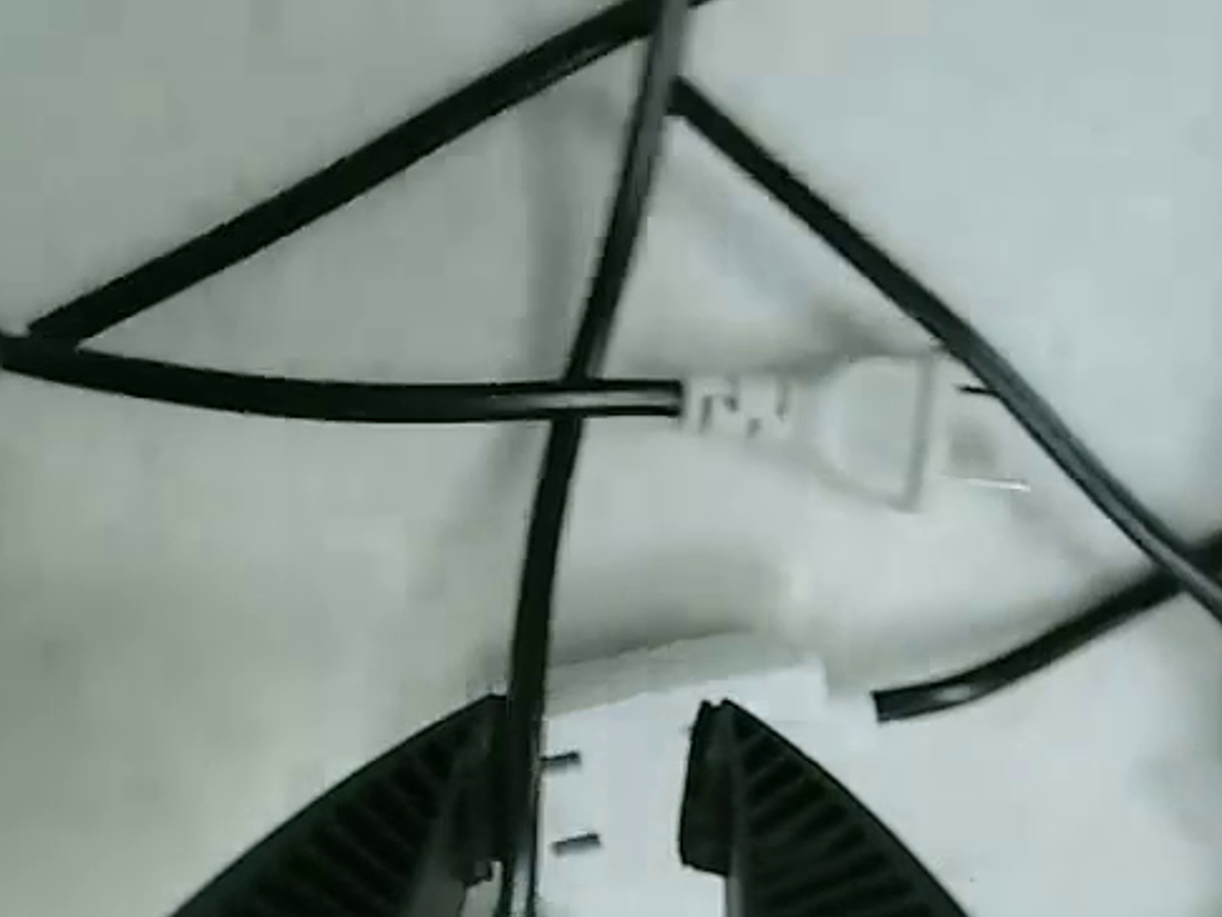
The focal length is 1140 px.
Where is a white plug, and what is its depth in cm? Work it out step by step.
Location: (883, 424)
Endpoints: (841, 365), (857, 493)
Size in pixels = sqrt((857 - 841)**2 + (493 - 365)**2) = 129 px
Real size ~ 1.9 cm
Depth = focal length * real size / size in pixels = 1140 * 1.9 / 129 = 16.8 cm
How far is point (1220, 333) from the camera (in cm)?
18.8
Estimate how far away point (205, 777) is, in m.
0.178
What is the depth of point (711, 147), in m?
0.170
